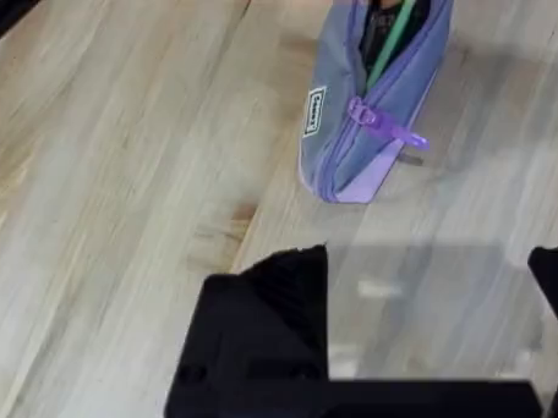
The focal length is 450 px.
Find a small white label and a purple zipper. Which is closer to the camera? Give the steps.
Small white label: pixel (316, 97), depth: about 35.5 cm
Purple zipper: pixel (376, 92), depth: about 30.2 cm
Compare the depths: 30.2 < 35.5
Answer: purple zipper
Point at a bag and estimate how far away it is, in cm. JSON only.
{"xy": [357, 133], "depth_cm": 31.2}
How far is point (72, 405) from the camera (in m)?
0.40
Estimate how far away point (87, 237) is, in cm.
41.9
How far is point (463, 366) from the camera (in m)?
0.37
